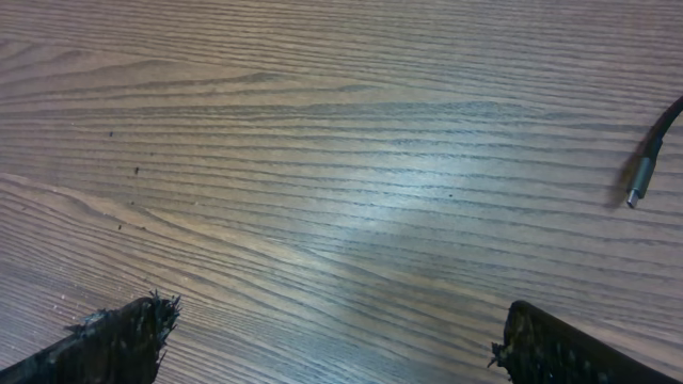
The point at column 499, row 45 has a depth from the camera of 225 millimeters.
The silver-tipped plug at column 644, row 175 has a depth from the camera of 189 millimeters.
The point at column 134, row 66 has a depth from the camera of 285 millimeters.
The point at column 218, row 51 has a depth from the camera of 269 millimeters.
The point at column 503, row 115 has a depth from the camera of 220 millimeters.
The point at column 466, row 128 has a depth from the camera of 224 millimeters.
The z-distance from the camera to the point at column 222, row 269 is 249 millimeters.
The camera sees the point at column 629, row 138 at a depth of 204 millimeters.
